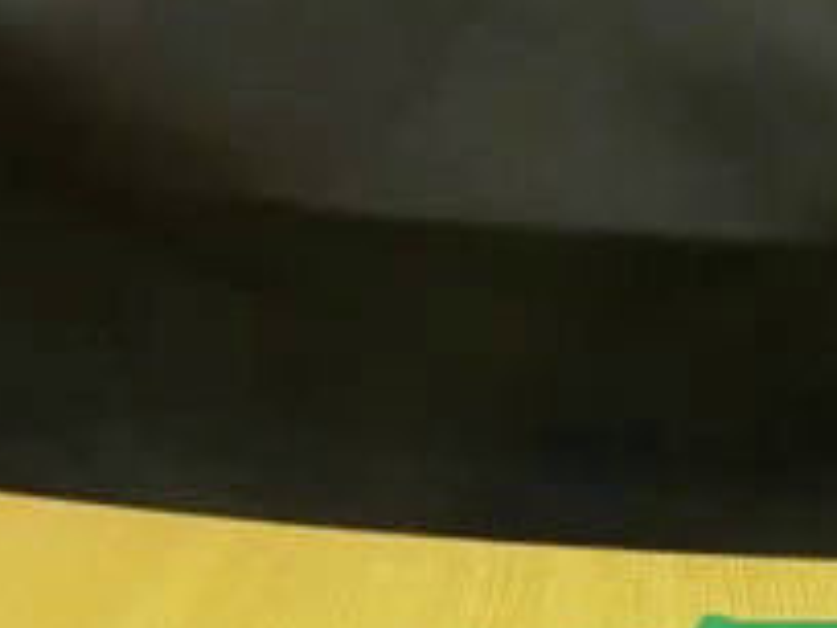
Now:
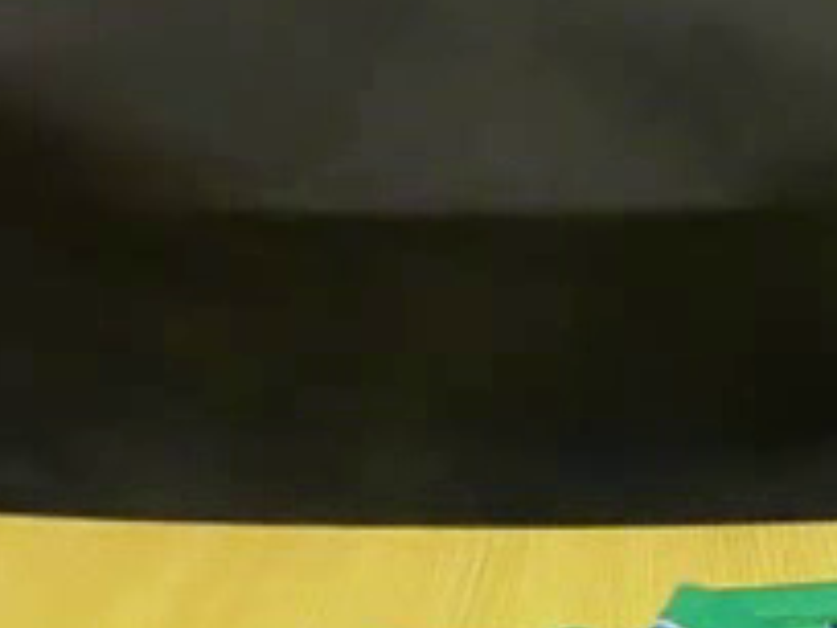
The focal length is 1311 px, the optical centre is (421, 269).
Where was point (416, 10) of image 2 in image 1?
[483, 19]
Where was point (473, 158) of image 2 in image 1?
[527, 172]
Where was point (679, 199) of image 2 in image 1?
[728, 228]
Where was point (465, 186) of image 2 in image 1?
[516, 200]
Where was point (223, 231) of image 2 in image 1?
[266, 227]
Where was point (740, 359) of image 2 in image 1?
[772, 391]
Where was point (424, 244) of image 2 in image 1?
[469, 254]
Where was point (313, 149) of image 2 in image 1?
[367, 151]
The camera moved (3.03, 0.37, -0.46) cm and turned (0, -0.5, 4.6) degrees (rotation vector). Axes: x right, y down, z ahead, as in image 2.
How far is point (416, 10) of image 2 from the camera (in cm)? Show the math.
Match in image 1: (483, 19)
Lens distortion: too large to triangulate
Estimated depth: about 69.9 cm
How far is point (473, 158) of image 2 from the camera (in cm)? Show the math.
Match in image 1: (527, 172)
Lens distortion: too large to triangulate
Estimated depth: about 70.7 cm
